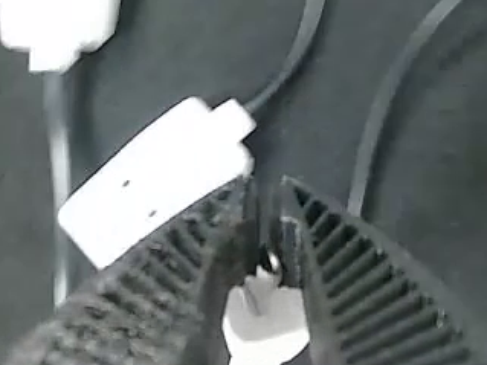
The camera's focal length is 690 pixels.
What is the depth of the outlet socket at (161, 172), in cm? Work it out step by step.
True size: about 6.2 cm
Endpoints: (67, 234), (248, 115)
Size in pixels = sqrt((248 - 67)^2 + (234 - 115)^2) = 217 px
Distance = focal length * true size / size in pixels = 690 * 6.2 / 217 = 19.7 cm
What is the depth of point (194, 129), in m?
0.199
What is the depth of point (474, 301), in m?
0.203
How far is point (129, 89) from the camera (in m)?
0.223
